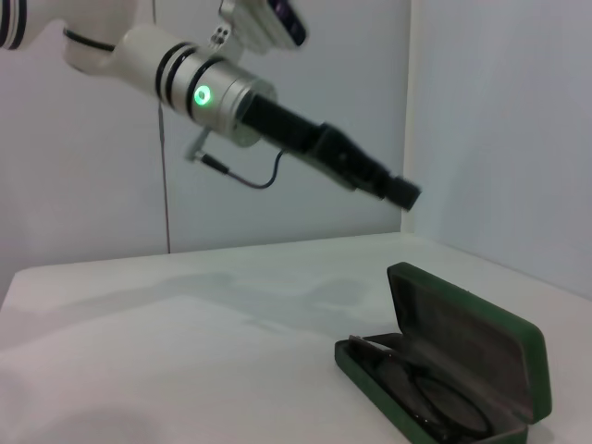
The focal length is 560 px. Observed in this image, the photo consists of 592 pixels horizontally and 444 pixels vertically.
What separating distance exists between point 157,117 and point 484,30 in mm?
468

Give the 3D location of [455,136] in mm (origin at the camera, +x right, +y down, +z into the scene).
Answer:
(232, -132, 852)

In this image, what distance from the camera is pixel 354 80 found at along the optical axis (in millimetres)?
892

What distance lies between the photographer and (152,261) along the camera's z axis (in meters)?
0.785

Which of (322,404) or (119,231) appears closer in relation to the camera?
(322,404)

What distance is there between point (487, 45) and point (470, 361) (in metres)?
0.515

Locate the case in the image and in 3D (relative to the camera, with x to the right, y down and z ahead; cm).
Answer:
[462,343], at (11.8, 8.9, 41.5)

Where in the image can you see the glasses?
(435, 400)

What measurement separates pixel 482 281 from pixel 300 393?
0.379m

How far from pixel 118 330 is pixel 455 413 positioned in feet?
1.100

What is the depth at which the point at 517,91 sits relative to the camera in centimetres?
73.9

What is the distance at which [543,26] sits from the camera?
69.0cm

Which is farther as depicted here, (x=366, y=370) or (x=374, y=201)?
(x=374, y=201)

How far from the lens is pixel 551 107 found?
69.3cm

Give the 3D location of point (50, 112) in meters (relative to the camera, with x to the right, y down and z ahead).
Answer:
(-0.326, -0.144, 0.732)

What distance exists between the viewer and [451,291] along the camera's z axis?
0.415 m

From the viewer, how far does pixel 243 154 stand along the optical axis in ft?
2.791

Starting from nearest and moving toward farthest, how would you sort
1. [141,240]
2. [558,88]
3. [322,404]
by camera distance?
[322,404]
[558,88]
[141,240]

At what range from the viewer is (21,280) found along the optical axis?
2.276ft
